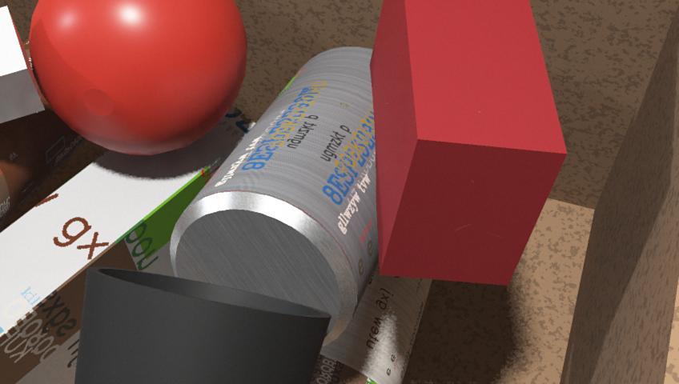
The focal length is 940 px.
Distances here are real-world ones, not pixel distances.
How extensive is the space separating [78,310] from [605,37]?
0.24m

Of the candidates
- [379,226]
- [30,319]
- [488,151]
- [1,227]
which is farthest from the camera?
[1,227]

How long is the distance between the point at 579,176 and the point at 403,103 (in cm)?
20.8

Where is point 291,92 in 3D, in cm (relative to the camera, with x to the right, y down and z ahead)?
(-1.8, -3.8, 35.8)

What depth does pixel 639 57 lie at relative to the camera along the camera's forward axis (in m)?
0.39

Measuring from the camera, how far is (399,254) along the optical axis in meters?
0.29

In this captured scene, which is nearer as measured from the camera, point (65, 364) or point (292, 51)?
point (65, 364)

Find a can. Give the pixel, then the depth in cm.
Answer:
(295, 197), 29.4 cm

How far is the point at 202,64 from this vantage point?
337 mm

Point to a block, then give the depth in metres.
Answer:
(460,138), 0.258 metres

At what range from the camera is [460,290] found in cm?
46.2

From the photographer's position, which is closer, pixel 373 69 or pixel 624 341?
pixel 624 341

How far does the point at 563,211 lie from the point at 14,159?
10.63 inches

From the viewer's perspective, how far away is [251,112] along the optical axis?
1.668 feet

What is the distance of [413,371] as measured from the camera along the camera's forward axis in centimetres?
44.0

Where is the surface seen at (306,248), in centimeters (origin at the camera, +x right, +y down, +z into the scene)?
(-1.0, 1.8, 29.2)

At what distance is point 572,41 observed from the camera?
390 millimetres

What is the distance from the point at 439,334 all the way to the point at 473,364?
2.2cm

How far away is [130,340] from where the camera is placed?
243mm
